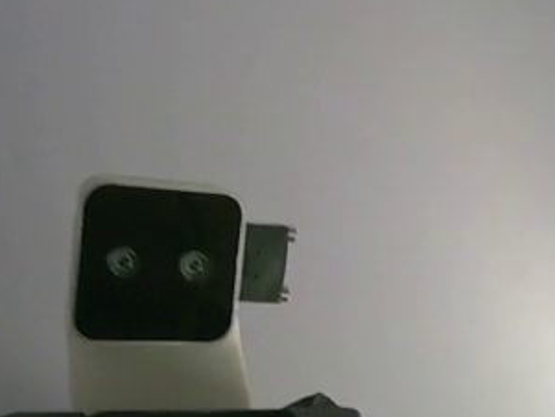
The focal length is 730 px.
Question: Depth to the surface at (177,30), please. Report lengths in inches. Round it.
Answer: Depth: 28 inches.

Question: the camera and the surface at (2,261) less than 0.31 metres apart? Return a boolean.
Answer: false

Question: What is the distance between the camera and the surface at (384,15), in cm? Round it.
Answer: 71 centimetres from the camera.

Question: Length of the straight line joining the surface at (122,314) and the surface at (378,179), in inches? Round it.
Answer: Close to 21 inches.

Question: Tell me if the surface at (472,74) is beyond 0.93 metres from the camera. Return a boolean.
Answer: false

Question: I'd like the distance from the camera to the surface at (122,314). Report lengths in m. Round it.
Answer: Its depth is about 0.19 metres.

